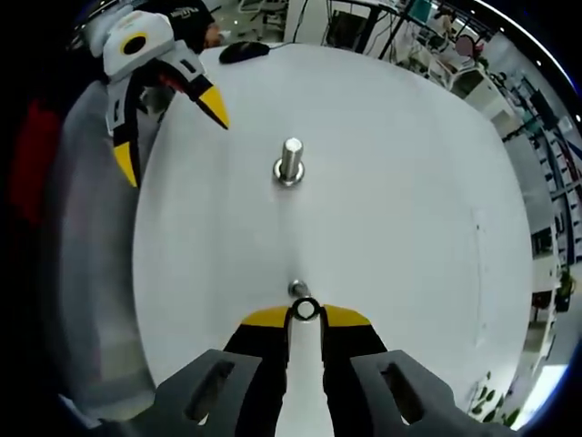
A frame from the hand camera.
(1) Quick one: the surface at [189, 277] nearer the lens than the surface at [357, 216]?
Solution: Yes.
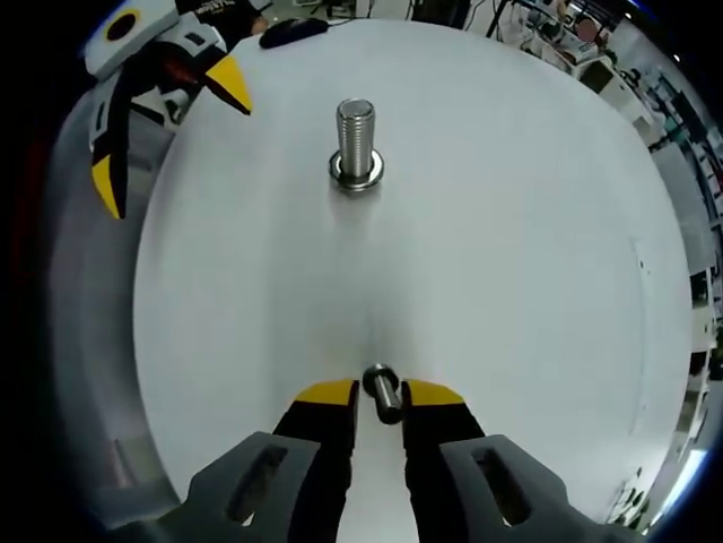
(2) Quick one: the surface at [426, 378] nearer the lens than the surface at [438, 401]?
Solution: No.
